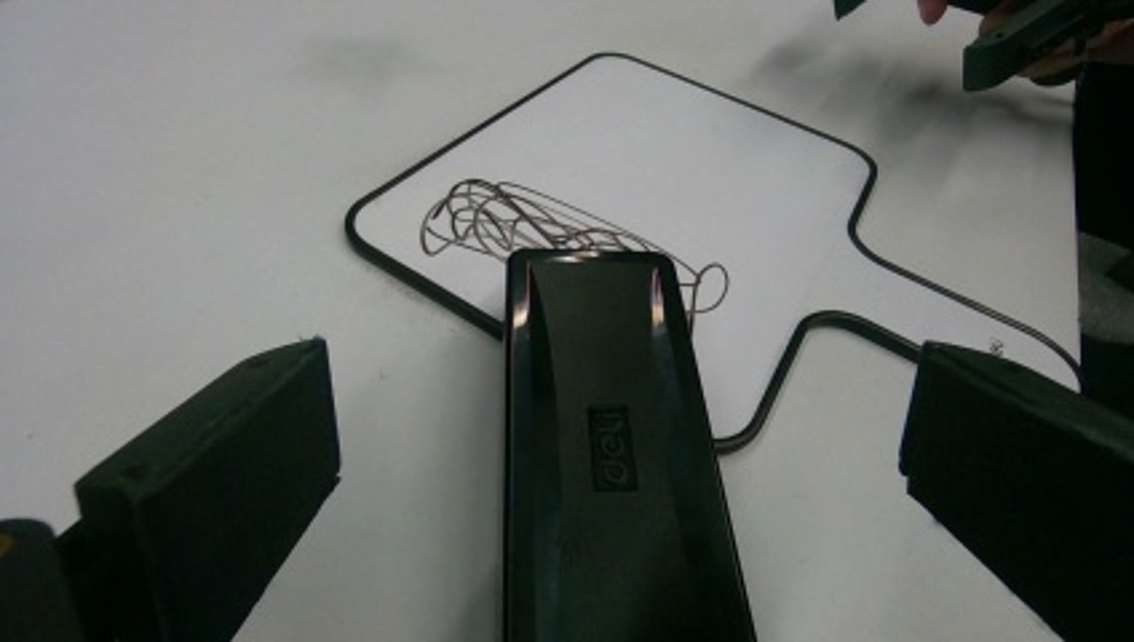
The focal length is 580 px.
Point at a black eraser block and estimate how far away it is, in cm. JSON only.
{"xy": [619, 547], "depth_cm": 11.8}
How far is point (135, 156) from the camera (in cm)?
22.7
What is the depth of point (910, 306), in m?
0.218
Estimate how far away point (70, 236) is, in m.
0.196
